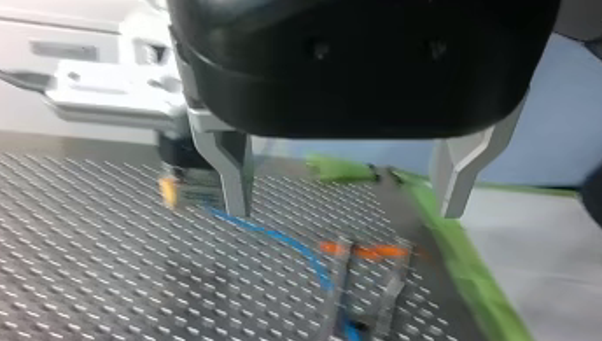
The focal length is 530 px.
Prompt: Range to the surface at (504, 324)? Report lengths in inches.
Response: It's roughly 17.5 in from the lens.

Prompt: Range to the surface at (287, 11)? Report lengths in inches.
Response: It's roughly 2.9 in from the lens.

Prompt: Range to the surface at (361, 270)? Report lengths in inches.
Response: It's roughly 19.0 in from the lens.

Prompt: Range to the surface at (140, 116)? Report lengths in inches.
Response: It's roughly 12.4 in from the lens.

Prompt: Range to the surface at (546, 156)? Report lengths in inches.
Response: It's roughly 31.6 in from the lens.

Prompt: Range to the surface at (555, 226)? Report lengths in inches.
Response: It's roughly 25.5 in from the lens.

